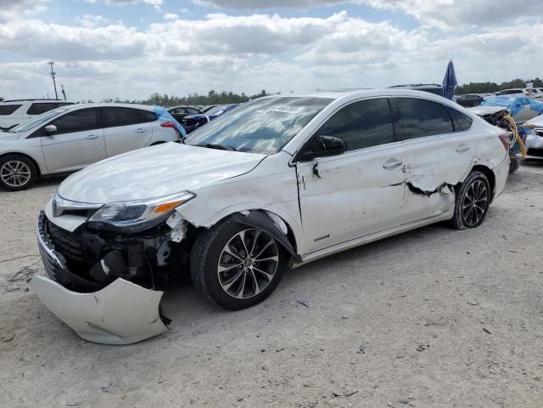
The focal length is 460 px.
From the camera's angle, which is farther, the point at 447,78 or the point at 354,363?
the point at 447,78

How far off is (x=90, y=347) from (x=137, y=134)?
7.02 m

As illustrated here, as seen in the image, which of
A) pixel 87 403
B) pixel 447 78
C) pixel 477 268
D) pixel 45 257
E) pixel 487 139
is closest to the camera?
pixel 87 403

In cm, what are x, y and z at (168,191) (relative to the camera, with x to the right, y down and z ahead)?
(-72, -9, 323)

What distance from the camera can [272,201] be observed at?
356 centimetres

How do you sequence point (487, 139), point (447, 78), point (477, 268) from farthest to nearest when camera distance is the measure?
point (447, 78), point (487, 139), point (477, 268)

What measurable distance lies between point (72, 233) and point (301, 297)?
182 cm

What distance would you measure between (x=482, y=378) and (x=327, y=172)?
1.89 metres

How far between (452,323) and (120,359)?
7.51ft

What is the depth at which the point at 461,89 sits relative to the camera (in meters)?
63.2

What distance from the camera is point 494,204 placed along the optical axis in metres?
6.62

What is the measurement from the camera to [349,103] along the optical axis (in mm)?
4188

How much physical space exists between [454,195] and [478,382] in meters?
2.76

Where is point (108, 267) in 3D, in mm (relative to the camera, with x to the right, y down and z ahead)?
(-1055, 408, 3002)

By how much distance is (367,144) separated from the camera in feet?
13.9

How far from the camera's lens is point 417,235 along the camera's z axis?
207 inches

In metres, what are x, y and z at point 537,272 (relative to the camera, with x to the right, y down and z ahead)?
(2.38, 0.61, 4.15)

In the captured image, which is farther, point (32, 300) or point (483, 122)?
point (483, 122)

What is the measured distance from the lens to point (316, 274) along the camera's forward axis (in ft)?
13.9

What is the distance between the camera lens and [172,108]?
953 inches

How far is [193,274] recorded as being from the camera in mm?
3311

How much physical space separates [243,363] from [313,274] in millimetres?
1486

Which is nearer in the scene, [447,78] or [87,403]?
[87,403]
